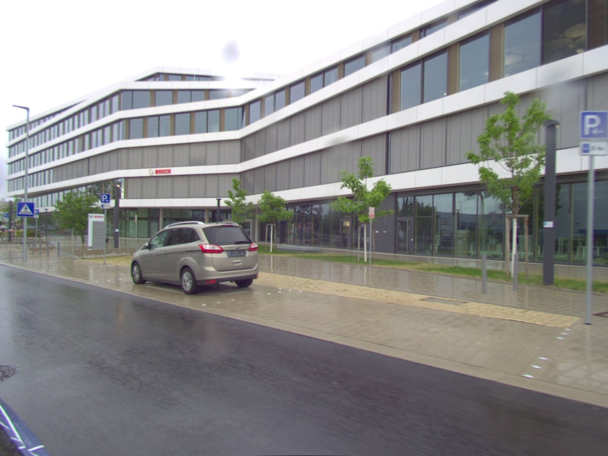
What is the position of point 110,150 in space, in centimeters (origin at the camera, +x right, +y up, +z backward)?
(-2948, 1141, -5772)

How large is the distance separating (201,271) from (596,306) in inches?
314

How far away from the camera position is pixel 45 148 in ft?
255

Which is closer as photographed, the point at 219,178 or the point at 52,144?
the point at 219,178

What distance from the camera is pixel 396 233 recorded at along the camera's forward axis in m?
27.7

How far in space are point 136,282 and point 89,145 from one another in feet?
208

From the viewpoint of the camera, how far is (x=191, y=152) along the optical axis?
169 feet

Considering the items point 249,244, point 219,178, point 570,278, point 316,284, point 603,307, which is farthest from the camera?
point 219,178

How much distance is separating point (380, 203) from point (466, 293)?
10378 millimetres

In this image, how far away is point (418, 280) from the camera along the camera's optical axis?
11.2 meters

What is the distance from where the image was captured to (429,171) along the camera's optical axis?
2399 cm

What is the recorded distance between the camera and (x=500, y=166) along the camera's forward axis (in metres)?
20.2

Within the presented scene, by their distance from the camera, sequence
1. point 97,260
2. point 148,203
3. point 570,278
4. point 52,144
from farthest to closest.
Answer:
point 52,144
point 148,203
point 97,260
point 570,278

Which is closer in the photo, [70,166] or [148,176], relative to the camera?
[148,176]

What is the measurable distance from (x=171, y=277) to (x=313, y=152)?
89.8 feet

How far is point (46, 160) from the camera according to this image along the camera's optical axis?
79.2m

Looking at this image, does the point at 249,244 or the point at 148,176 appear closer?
the point at 249,244

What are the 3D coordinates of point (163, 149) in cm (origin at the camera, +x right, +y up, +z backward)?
(-1968, 1068, -5323)

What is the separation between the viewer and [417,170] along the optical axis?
25398mm

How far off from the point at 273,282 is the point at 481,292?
532cm

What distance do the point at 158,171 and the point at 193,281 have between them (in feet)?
160

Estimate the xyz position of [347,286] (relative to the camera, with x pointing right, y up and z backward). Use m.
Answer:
(1.13, -1.48, -9.82)

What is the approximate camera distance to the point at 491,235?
61790 mm
